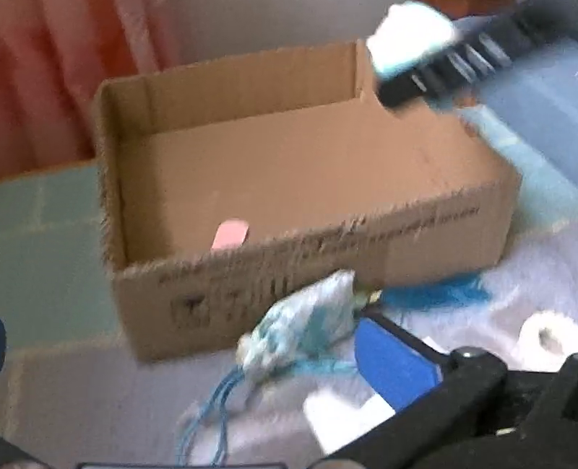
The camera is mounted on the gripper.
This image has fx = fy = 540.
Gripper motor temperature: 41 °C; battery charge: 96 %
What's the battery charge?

96 %

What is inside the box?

A small pink object.

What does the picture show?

An open cardboard box on a cloth-covered surface, with a white and teal bundle with blue strings and other small items in front of it, and dark gripper parts at the edges.

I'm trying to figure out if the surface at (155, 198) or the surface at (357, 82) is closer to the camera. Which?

surface at (155, 198)

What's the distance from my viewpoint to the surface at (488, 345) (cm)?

29.8

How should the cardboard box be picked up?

Grip one of its upright side walls gently, so the cardboard doesn't bend or crush.

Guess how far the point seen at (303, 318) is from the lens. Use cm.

28.7

